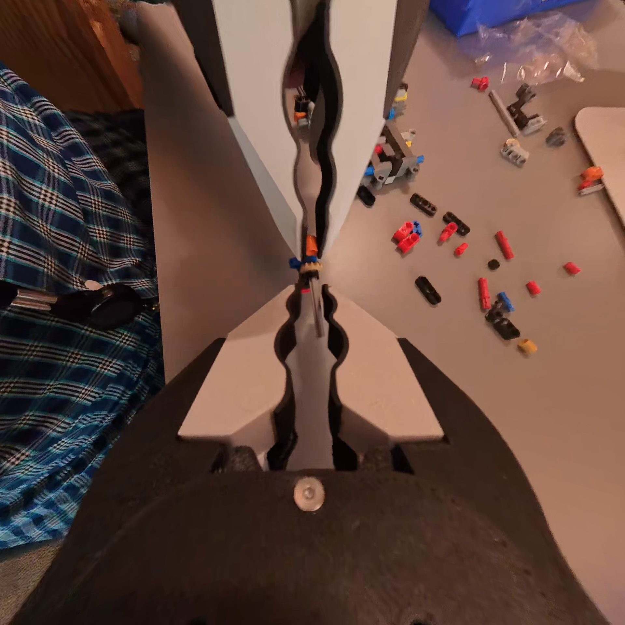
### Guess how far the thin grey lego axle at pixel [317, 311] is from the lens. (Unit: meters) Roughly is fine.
Around 0.14 m.

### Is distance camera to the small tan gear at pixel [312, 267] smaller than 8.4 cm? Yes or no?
No

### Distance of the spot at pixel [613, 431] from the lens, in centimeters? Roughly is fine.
Roughly 18 cm from the viewpoint.

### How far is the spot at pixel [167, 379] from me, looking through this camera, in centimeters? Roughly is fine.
The spot at pixel [167, 379] sits about 15 cm away.

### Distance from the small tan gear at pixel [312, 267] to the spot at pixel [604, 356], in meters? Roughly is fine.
~0.23 m

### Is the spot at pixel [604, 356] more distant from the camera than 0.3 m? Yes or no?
No

